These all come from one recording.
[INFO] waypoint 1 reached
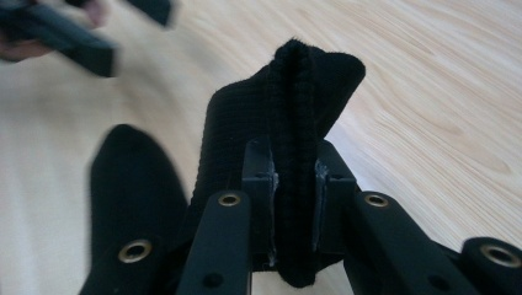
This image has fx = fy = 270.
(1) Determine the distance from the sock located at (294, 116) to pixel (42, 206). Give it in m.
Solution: From the sock located at (294, 116) to pixel (42, 206) it is 0.225 meters.
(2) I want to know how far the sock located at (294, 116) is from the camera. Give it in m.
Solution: The sock located at (294, 116) sits 0.088 meters from the camera.
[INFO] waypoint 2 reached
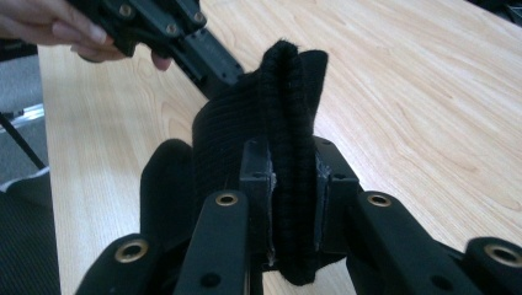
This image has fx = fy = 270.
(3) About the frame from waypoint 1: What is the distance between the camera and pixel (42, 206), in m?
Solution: Measured from the camera, pixel (42, 206) is 0.208 meters away.
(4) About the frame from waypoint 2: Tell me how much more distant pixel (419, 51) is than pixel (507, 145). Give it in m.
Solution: The depth of pixel (419, 51) exceeds that of pixel (507, 145) by 0.088 meters.
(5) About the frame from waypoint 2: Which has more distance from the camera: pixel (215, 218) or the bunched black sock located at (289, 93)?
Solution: For the bunched black sock located at (289, 93) versus pixel (215, 218), the deeper object is the bunched black sock located at (289, 93).
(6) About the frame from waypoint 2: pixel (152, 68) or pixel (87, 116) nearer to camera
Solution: Of pixel (87, 116) and pixel (152, 68), the one nearer the lens is pixel (87, 116).
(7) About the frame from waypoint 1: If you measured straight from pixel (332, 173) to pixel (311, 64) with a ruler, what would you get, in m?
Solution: The Euclidean distance from pixel (332, 173) to pixel (311, 64) measures 0.039 meters.
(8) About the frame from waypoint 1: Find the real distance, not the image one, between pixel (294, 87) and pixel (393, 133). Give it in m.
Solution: A string stretched from pixel (294, 87) to pixel (393, 133) would measure 0.169 meters.
